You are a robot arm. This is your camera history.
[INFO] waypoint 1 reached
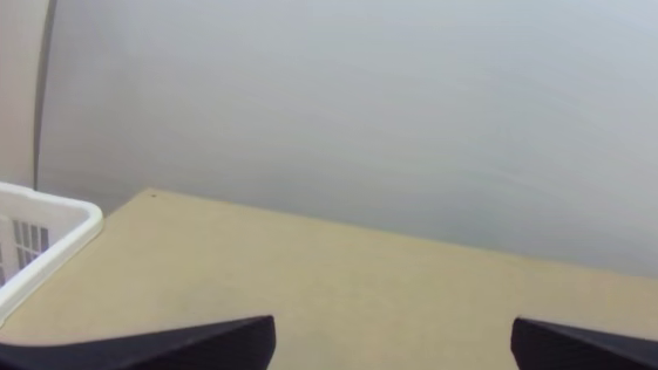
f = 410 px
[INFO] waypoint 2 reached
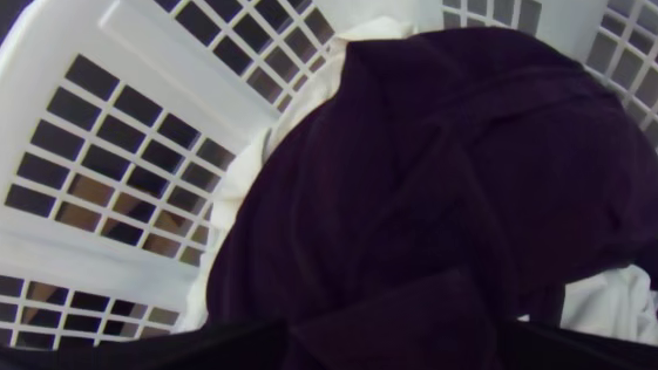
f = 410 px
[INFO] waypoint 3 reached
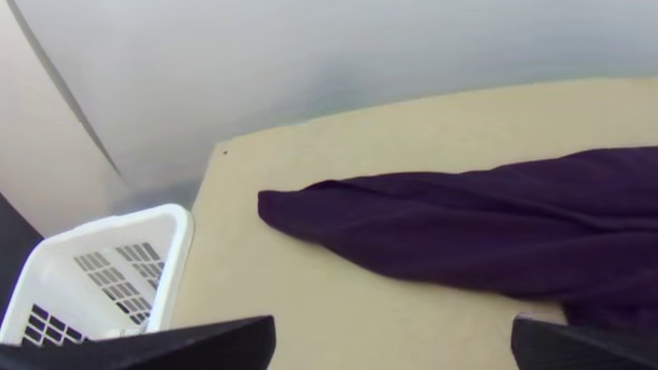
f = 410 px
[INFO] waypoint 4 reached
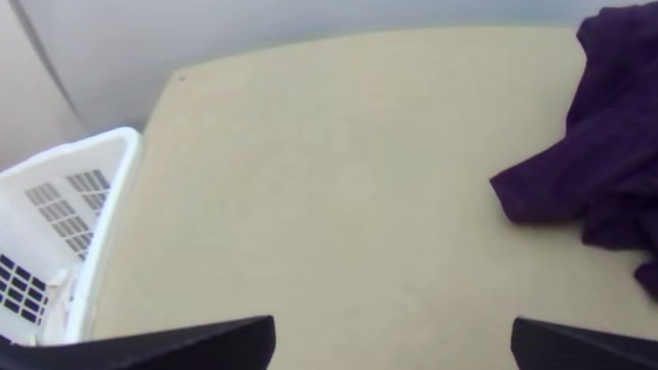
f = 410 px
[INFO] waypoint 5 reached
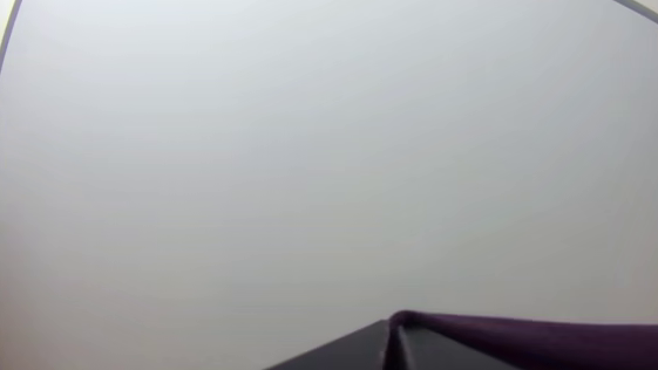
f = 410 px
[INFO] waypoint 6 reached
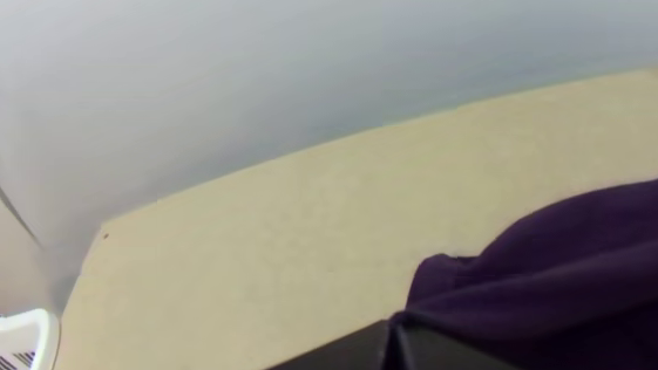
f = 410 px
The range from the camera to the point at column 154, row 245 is 32.8 cm.
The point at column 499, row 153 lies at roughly 25.7 cm from the camera.
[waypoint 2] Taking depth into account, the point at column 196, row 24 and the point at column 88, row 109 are 8.4 cm apart.
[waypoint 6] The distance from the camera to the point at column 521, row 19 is 37.6 cm.
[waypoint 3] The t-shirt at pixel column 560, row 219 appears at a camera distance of 28.7 cm.
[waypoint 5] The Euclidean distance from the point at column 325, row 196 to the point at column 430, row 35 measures 26.8 cm.
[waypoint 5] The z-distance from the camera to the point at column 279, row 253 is 50.6 cm.
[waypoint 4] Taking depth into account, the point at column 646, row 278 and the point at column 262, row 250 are 29.2 cm apart.
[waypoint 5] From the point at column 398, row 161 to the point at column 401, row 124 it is 5.0 cm.
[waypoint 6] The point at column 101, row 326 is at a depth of 27.7 cm.
